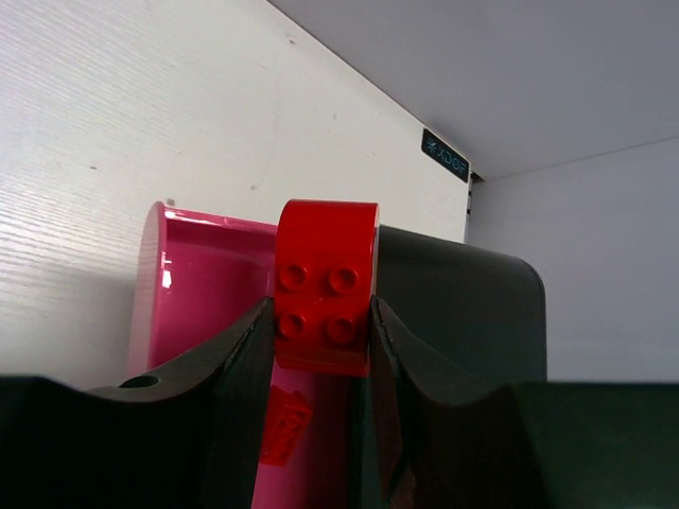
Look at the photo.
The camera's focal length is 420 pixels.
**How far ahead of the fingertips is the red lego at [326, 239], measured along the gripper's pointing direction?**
approx. 1.3 cm

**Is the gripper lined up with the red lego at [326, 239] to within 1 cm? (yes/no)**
no

